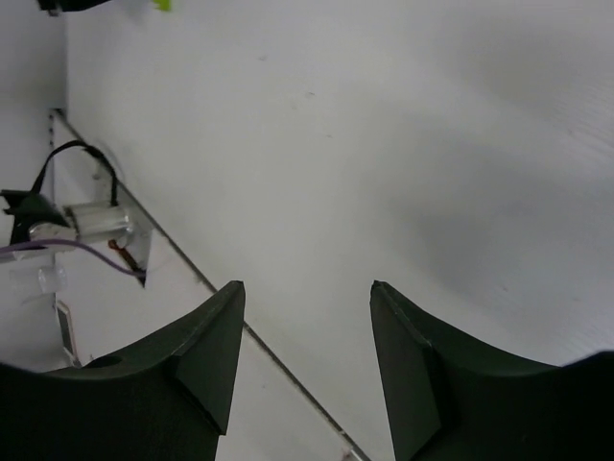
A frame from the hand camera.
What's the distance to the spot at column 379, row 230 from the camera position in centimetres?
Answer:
32.0 cm
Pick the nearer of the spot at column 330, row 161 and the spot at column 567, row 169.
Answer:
the spot at column 567, row 169
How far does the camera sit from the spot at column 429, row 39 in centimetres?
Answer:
26.2 cm
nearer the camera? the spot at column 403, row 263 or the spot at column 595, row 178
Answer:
the spot at column 595, row 178
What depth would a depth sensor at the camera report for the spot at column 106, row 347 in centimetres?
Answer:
82.9 cm
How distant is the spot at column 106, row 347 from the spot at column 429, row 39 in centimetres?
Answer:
87.2 cm
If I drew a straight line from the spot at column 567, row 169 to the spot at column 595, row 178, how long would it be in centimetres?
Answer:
1.5 cm
